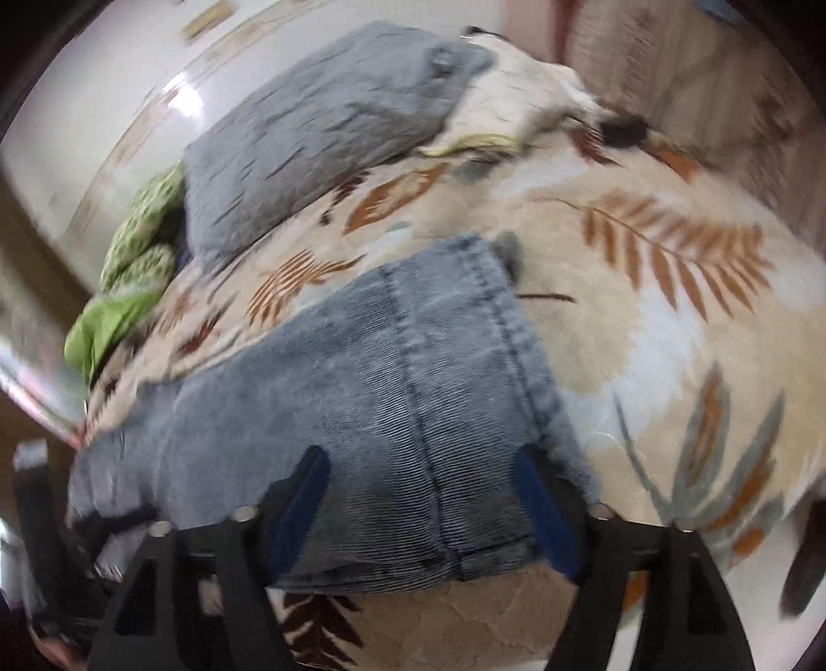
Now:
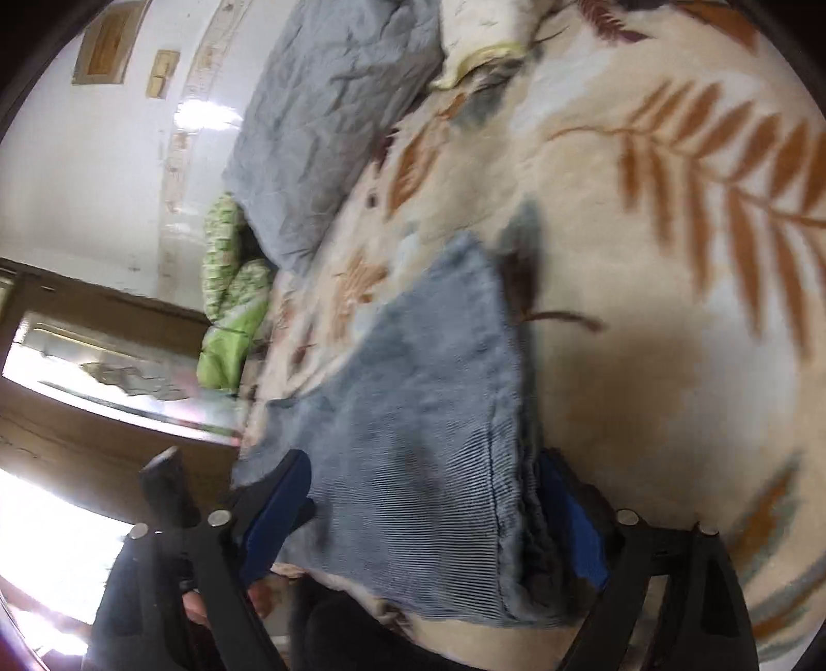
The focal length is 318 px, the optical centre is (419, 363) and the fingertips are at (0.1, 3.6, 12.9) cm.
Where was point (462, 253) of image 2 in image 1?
[468, 241]
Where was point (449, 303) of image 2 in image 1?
[448, 271]
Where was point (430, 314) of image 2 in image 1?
[426, 277]
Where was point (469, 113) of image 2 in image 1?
[463, 171]
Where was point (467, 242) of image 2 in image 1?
[473, 235]
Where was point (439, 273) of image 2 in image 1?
[445, 250]
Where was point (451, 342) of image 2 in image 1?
[448, 297]
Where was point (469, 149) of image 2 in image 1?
[460, 193]
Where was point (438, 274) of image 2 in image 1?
[443, 251]
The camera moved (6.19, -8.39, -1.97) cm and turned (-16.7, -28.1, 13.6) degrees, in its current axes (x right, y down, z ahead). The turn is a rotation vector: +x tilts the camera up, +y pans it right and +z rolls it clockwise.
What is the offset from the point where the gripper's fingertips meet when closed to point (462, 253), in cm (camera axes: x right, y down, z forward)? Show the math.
Match in image 1: (468, 241)
Lens distortion: small
Without the rotation = (468, 241) rotated by (16.7, 28.1, -13.6) degrees = (627, 32)
Parallax in y = 32 - 253 = -221 px
Pixels from centre = 32 - 363 = -331 px
Depth = (focal length * move down - pixels from centre * move ahead) / parallax = (318 * (-8.39) - (-331) * (-1.97)) / (-221) = (-2668.02 - 652.07) / (-221) = -3320.09 / (-221) = 15.0 cm
Right of the camera ~ 2.2 cm
Down from the camera ~ -5.5 cm
Offset = (right, down, depth) - fingertips = (2.2, -5.5, 15.0) - (0.1, 3.6, 12.9) = (2.1, -9.1, 2.1) cm
Would the fingertips close on that exact spot? no
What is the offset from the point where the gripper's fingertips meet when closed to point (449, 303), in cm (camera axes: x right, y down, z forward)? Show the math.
Match in image 1: (448, 271)
Lens distortion: small
Without the rotation = (448, 271) rotated by (16.7, 28.1, -13.6) degrees = (601, 98)
Parallax in y = 98 - 303 = -205 px
Pixels from centre = 98 - 363 = -265 px
Depth = (focal length * move down - pixels from centre * move ahead) / parallax = (318 * (-8.39) - (-265) * (-1.97)) / (-205) = (-2668.02 - 522.05) / (-205) = -3190.07 / (-205) = 15.6 cm
Right of the camera = (x - centre x) * depth / focal length = (449 - 419) * 15.6 / 318 = 1.5 cm
Down from the camera = (y - centre y) * depth / focal length = (303 - 363) * 15.6 / 318 = -2.9 cm
Offset = (right, down, depth) - fingertips = (1.5, -2.9, 15.6) - (0.1, 3.6, 12.9) = (1.4, -6.5, 2.7) cm
Would the fingertips close on that exact spot? no
